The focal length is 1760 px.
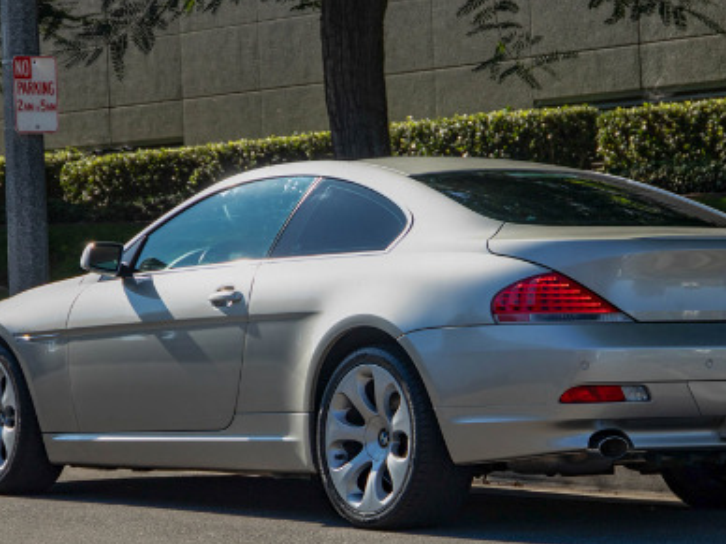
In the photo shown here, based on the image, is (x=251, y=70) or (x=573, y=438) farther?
(x=251, y=70)

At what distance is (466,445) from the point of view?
21.0 ft

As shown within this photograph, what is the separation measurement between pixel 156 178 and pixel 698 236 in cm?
1947

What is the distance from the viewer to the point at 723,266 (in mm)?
6452

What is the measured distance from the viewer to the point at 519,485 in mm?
8723

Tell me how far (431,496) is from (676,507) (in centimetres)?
154

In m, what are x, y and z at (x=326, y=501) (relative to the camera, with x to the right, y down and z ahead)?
(-0.16, 1.03, 7.92)

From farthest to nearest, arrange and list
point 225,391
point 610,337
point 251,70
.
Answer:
point 251,70 → point 225,391 → point 610,337

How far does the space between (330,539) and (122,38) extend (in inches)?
383

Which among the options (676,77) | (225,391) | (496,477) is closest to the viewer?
(225,391)

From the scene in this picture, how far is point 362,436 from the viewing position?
680 centimetres

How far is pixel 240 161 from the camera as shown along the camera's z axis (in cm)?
2468

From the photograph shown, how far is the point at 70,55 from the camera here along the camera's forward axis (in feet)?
51.5

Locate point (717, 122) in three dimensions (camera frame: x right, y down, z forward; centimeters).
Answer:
(388, -164, 1911)

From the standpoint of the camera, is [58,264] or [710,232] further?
[58,264]

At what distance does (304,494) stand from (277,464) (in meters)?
1.22

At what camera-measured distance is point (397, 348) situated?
6672 millimetres

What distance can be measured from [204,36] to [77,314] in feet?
63.7

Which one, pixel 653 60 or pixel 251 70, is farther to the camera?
pixel 251 70

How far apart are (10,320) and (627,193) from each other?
3.07 metres

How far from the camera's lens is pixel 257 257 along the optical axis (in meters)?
7.51

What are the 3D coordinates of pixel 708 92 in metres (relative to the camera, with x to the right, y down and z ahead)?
(4.23, -2.20, 21.43)

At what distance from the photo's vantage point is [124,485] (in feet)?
29.6
